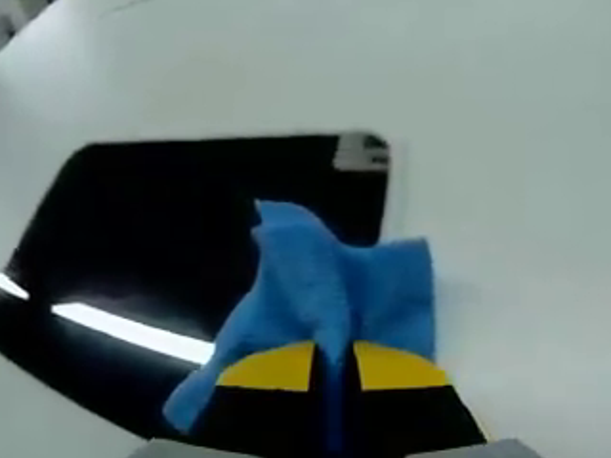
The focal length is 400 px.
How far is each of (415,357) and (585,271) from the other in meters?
0.085

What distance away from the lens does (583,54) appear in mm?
190

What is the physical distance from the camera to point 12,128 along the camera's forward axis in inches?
13.63

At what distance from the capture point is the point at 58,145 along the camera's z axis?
0.938 feet

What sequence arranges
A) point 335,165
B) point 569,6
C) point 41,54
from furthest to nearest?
point 41,54, point 569,6, point 335,165

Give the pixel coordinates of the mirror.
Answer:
[159, 243]

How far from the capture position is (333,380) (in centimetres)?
10.7

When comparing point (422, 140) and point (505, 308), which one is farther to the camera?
point (422, 140)

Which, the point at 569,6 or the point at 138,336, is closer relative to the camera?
the point at 138,336

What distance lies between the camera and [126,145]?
0.243 m

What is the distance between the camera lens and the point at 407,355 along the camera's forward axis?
10.2 centimetres

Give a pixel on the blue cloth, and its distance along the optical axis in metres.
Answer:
[321, 300], 0.119 metres

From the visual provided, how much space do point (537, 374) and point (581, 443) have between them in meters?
0.032

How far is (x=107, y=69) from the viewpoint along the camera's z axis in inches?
13.59

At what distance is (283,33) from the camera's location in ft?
0.933

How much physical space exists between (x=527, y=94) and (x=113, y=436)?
26.0 cm

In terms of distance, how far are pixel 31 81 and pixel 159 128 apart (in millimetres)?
334

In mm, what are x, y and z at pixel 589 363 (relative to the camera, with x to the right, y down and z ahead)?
(98, 52, 111)

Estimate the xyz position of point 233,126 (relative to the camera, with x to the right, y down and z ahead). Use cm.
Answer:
(-4.3, -6.0, 23.2)
